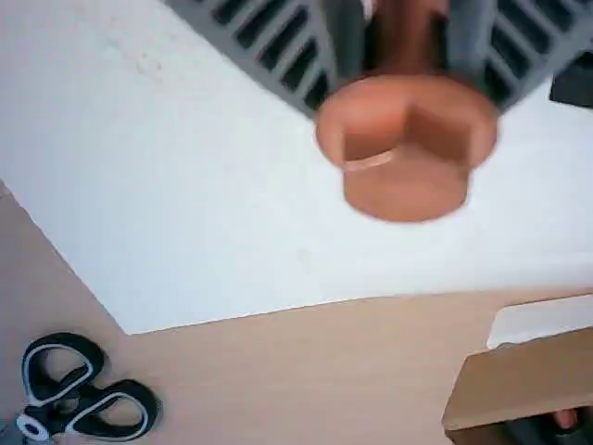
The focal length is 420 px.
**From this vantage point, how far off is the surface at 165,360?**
~24.0 centimetres

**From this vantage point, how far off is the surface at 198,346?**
~23.8 centimetres

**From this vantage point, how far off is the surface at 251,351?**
~24.0 centimetres

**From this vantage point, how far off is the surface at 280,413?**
~24.9 centimetres

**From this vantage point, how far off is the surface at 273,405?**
~24.8 centimetres

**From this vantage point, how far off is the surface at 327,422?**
~25.2 centimetres

